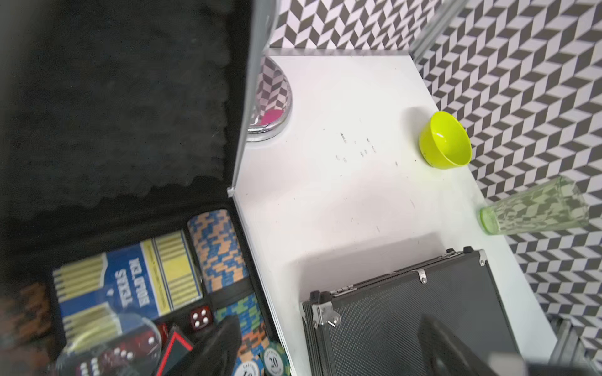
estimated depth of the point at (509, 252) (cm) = 49
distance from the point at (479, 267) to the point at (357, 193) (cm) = 21
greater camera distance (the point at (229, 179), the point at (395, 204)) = point at (395, 204)
